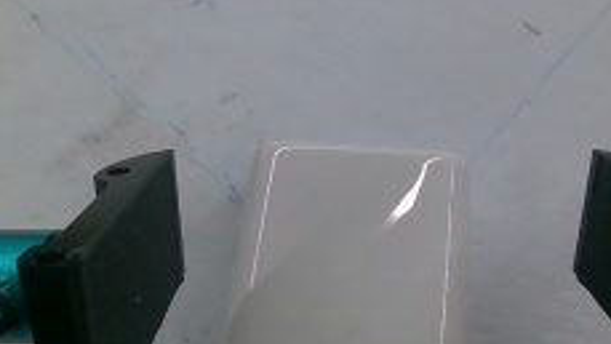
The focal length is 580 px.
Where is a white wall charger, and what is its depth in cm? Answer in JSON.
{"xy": [350, 268], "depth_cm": 11.5}
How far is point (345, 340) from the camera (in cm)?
11.1
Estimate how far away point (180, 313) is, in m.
0.140
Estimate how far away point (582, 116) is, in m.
0.152
